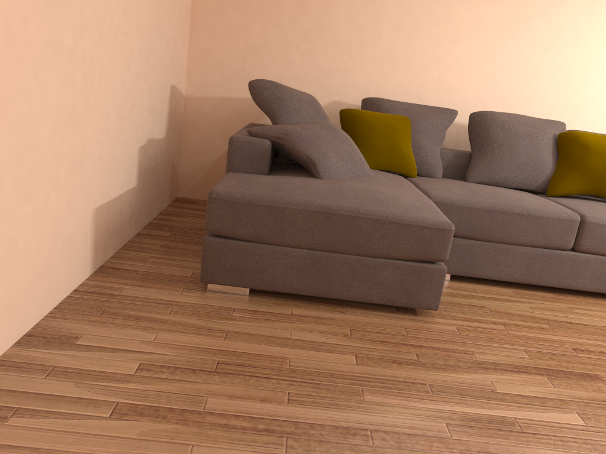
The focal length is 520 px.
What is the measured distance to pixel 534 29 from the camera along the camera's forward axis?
438 cm

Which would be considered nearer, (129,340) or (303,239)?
(129,340)

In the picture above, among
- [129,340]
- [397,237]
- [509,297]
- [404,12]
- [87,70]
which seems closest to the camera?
[129,340]

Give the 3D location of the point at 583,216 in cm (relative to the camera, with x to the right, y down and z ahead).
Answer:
(178, -7, 333)

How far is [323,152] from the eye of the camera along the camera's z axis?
314 cm

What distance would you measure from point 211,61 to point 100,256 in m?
2.23

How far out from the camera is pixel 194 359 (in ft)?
6.86

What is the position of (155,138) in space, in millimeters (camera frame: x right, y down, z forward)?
(-1046, -627, 3717)

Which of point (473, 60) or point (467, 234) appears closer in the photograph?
point (467, 234)

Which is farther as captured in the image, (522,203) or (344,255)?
(522,203)

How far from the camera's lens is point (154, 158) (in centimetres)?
375

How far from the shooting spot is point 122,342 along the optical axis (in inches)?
84.2

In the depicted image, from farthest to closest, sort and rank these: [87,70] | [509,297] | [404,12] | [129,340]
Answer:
1. [404,12]
2. [509,297]
3. [87,70]
4. [129,340]

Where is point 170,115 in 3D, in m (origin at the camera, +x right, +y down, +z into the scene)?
(-1.03, -0.87, 4.09)

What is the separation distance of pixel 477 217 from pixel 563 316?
0.75 meters

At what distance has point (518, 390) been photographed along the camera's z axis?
218 cm

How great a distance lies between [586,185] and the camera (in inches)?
149

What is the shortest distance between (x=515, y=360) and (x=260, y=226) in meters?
1.37

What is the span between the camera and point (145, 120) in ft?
11.2

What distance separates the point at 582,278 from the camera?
3.41m

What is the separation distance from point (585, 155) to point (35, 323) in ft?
12.0

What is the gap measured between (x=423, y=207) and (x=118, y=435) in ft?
6.20

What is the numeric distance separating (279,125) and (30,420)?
221 cm
